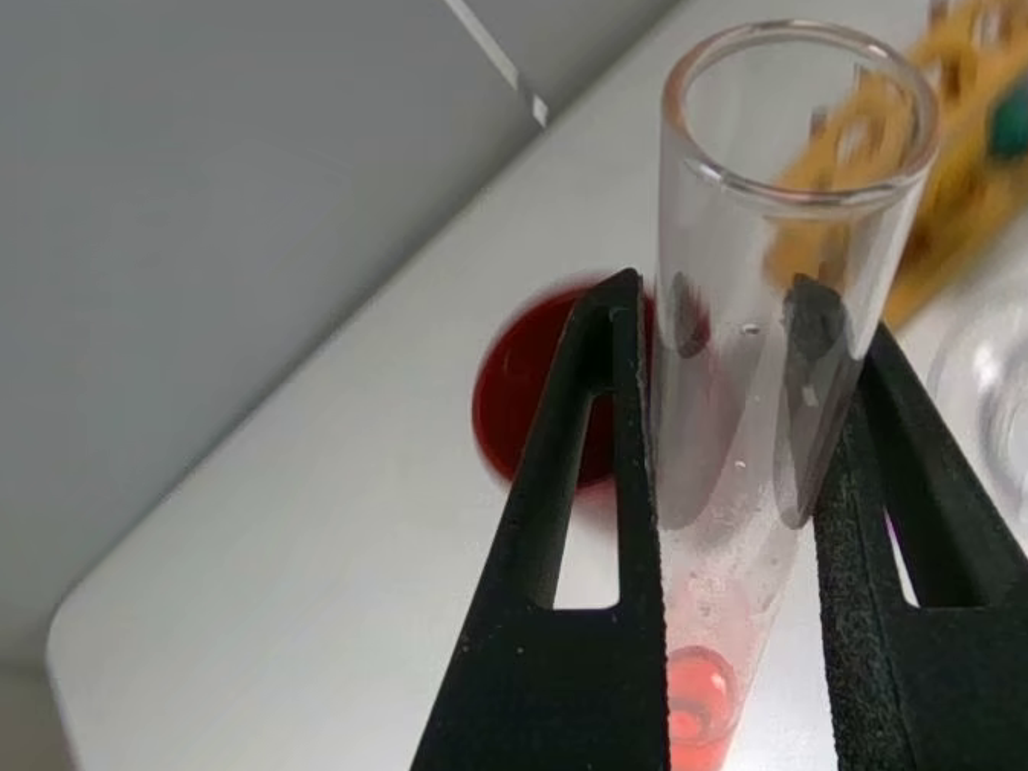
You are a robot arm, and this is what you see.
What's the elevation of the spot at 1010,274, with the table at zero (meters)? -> 0.000 m.
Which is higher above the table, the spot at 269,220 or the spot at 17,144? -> The spot at 17,144.
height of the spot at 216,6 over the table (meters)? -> 0.163 m.
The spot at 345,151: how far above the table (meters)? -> 0.072 m.
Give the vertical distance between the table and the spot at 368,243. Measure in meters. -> 0.023 m.
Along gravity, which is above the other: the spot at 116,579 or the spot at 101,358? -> The spot at 101,358.
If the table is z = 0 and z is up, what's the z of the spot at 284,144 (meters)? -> 0.098 m.
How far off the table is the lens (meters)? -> 0.364 m.
